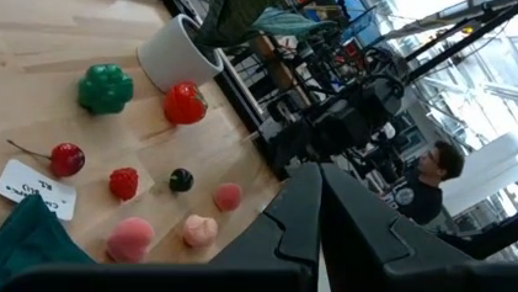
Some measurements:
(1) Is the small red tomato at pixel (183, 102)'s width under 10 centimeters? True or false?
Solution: True
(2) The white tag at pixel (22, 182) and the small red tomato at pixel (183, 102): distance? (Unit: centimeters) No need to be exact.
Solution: 24 centimeters
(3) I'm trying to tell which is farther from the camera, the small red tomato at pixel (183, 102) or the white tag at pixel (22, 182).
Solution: The small red tomato
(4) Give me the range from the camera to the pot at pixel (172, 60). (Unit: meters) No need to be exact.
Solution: 0.52 meters
